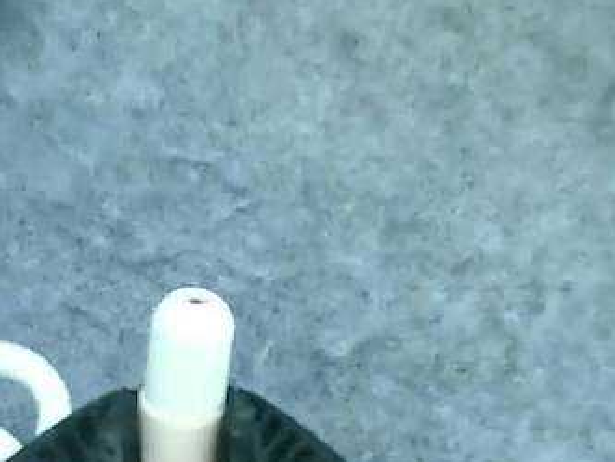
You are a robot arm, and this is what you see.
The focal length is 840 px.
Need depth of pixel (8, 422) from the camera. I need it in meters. About 0.177 meters
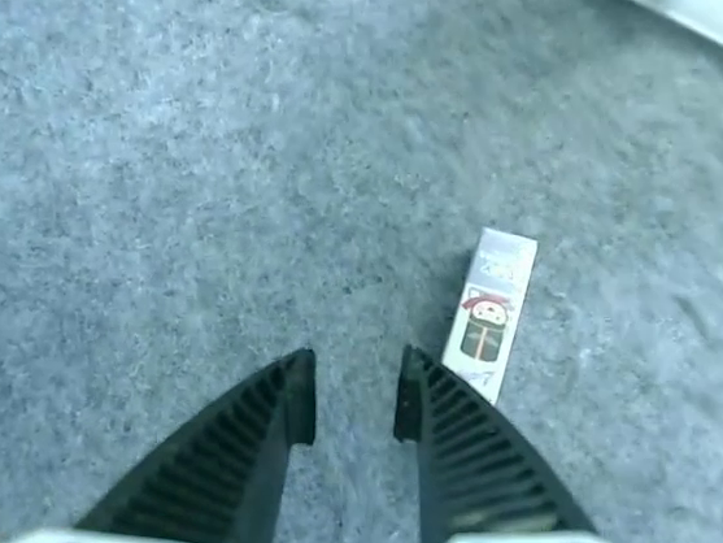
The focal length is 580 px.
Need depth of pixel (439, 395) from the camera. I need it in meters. About 0.113 meters
